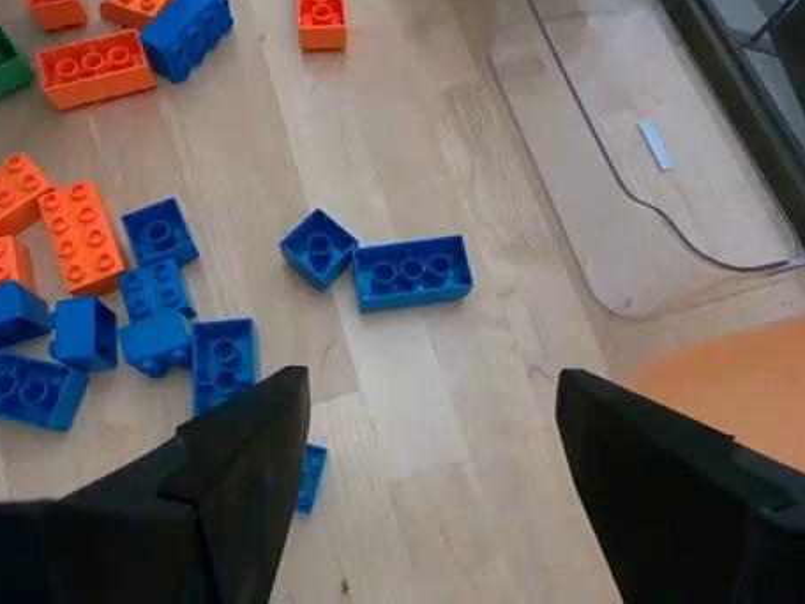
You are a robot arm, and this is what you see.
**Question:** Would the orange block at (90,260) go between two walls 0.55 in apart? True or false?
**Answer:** False.

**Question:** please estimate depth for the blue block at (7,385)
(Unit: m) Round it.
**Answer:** 0.29 m.

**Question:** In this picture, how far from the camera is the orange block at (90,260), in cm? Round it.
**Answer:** 31 cm.

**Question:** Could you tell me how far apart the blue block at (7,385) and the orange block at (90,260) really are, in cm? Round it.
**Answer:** 8 cm.

